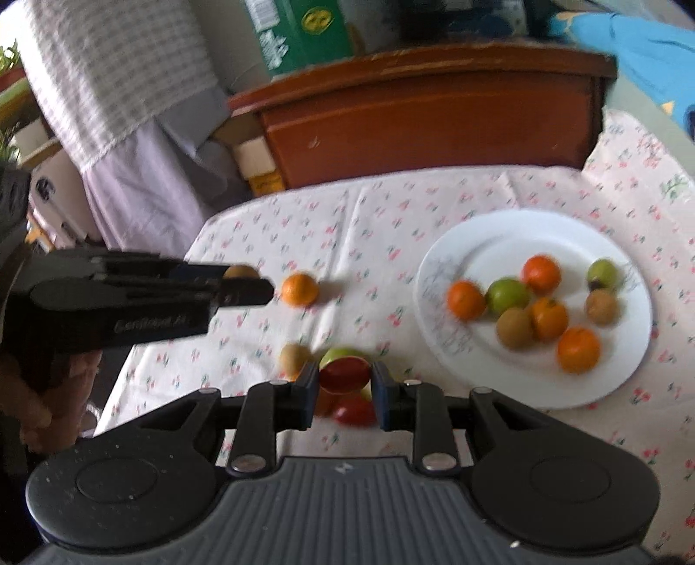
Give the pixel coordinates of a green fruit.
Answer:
(343, 351)

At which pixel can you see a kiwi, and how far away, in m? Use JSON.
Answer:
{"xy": [293, 359], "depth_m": 0.234}

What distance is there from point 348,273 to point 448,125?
22.2 centimetres

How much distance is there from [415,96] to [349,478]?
0.382 meters

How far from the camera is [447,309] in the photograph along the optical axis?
238 millimetres

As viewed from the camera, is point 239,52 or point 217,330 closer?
point 217,330

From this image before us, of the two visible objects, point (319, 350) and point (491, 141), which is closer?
point (319, 350)

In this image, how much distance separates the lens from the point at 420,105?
0.327 meters

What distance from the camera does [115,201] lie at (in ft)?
1.747

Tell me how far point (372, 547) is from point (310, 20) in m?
0.406

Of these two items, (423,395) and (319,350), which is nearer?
(423,395)

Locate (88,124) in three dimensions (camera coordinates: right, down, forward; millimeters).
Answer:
(-483, -318, 408)

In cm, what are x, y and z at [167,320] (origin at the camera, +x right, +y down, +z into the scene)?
(-6.9, 1.1, 11.3)

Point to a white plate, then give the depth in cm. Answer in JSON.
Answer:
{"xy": [482, 244], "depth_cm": 27.8}

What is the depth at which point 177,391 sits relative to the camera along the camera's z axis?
10.41 inches

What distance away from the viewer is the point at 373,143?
0.381 m

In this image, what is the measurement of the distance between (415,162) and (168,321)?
36.7 centimetres

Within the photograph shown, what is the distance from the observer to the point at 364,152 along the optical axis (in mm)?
393

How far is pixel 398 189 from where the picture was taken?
1.260 feet

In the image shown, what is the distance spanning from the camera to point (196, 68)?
499 mm

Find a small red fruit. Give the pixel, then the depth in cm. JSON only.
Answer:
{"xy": [343, 374], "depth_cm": 14.2}
